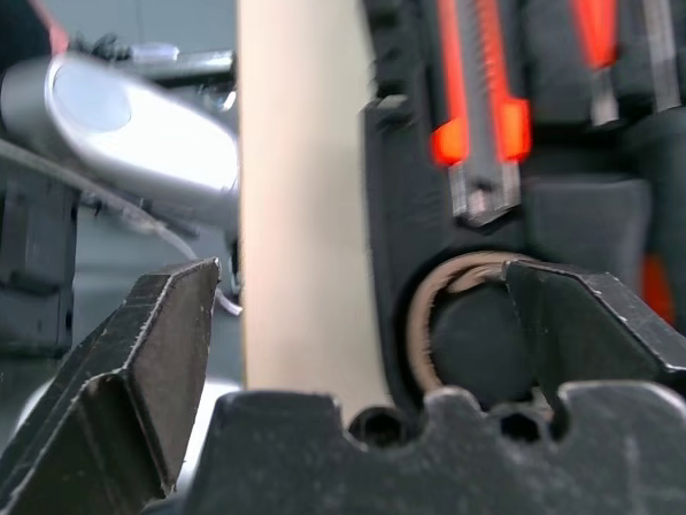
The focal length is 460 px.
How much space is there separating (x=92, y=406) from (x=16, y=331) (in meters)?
0.269

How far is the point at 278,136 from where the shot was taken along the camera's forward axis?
0.168 metres

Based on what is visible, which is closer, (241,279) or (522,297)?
(522,297)

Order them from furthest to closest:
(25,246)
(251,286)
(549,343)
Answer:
(25,246)
(251,286)
(549,343)

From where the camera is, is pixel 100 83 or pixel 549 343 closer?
pixel 549 343

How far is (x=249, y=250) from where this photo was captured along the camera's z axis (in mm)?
157

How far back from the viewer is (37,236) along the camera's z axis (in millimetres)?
281

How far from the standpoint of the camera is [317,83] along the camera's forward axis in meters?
0.173

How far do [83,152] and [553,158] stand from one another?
30.0 cm

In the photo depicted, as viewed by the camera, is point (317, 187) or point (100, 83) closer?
point (317, 187)

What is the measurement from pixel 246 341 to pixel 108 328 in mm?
86

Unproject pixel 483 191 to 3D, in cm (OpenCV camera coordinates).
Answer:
(4.2, -2.0, 13.8)

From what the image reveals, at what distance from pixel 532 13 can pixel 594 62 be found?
0.026 m

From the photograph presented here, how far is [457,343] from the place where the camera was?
12.8cm

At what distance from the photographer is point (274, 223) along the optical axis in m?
0.159

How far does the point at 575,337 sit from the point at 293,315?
0.298 feet

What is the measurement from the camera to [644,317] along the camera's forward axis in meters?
0.069

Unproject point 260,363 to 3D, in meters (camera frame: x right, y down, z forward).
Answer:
(-0.027, 0.034, 0.148)

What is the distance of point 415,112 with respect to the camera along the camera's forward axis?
0.457 feet

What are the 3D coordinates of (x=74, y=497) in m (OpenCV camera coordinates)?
(-0.033, 0.029, 0.054)

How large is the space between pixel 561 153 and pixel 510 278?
6.8 centimetres

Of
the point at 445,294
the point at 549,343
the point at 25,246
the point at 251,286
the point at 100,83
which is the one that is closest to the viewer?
the point at 549,343

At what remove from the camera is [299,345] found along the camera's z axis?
148mm
